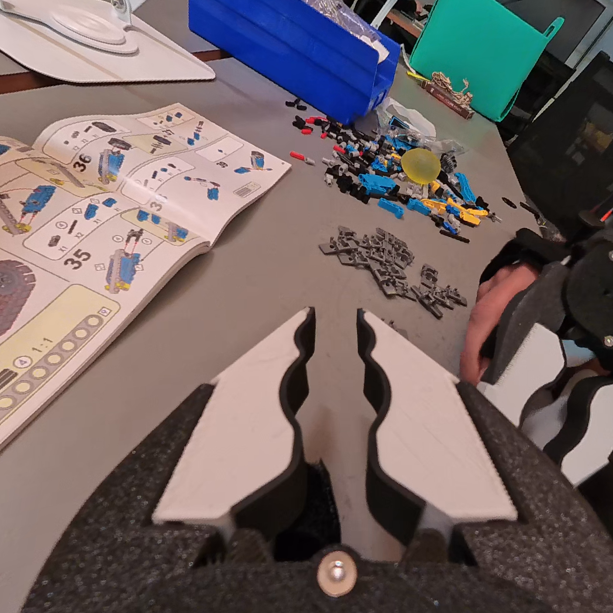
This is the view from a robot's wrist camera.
What's the straight distance from the point at x=50, y=22 over to the open instruction booklet located at x=81, y=244? Roughly is fine. Spell it out. thirty-two centimetres
How far does the green board located at x=480, y=44 lie from the point of view of this shot? Roughly is fine. Spell it out. one hundred twenty-two centimetres
Report the depth value at the grey table located at x=240, y=335. Roughly is fine. Spell it out. twenty-two centimetres
